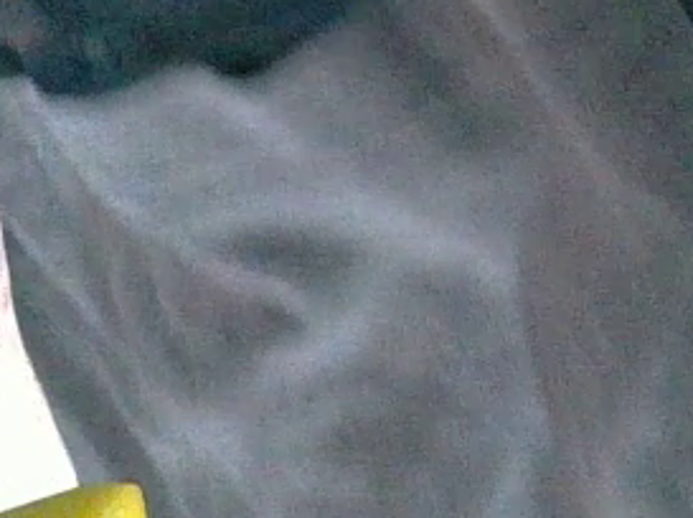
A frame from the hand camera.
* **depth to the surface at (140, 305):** 222 mm
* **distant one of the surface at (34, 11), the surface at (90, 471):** the surface at (90, 471)
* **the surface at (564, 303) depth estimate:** 167 mm
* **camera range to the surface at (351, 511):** 202 mm
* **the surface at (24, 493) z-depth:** 361 mm
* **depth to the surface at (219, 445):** 216 mm
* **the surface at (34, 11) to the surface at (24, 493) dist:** 194 mm
